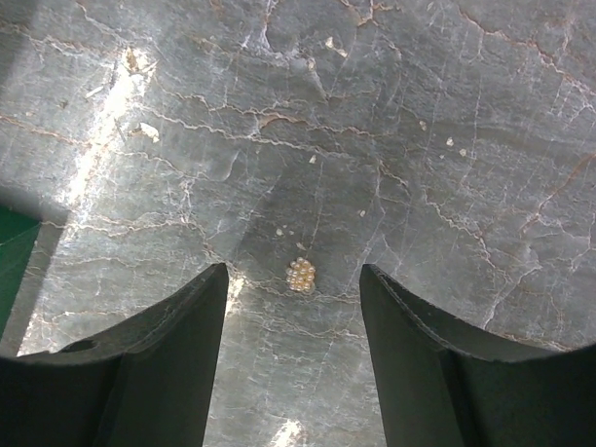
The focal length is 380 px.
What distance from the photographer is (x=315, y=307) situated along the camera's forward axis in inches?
6.74

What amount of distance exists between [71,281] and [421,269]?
151 mm

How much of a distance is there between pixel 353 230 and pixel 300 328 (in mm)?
52

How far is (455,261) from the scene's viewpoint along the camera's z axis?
168 millimetres

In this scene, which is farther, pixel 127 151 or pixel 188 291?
pixel 127 151

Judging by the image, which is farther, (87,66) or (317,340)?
(317,340)

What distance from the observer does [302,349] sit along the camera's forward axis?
178 millimetres

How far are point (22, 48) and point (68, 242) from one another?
0.241ft

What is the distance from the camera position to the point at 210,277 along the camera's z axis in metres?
0.127

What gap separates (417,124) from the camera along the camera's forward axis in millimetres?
148

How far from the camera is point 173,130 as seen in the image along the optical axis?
14.4 cm

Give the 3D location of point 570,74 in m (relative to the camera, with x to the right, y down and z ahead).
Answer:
(0.106, -0.058, 0.146)

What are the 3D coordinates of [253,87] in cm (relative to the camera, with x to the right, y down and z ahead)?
(-1.6, -5.1, 14.1)

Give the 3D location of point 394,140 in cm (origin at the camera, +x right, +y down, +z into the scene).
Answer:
(3.8, -3.3, 15.0)

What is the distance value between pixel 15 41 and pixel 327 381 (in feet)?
0.616

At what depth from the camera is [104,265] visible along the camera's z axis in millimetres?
159

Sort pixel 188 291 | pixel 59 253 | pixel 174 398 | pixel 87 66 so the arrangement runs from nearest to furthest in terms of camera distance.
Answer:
1. pixel 174 398
2. pixel 188 291
3. pixel 87 66
4. pixel 59 253

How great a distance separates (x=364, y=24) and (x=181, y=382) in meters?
0.130

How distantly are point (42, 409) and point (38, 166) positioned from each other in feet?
0.418

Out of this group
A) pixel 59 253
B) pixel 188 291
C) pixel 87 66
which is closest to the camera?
pixel 188 291

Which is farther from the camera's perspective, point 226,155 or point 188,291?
point 226,155

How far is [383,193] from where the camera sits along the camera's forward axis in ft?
0.513

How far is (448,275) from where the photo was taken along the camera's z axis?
170 mm
